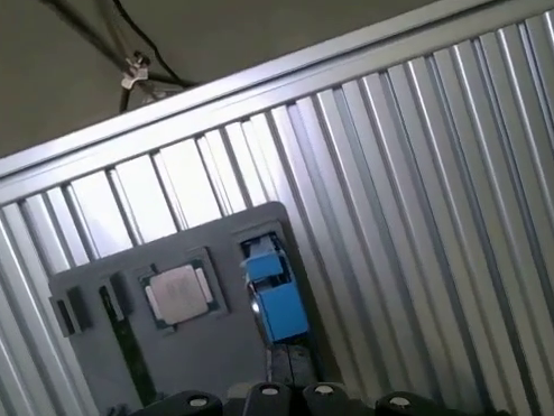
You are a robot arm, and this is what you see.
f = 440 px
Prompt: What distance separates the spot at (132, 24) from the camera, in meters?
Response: 1.113

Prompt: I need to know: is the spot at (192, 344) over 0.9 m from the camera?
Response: No.

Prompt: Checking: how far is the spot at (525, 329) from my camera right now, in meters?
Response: 0.390

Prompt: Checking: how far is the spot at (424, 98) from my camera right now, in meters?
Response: 0.377

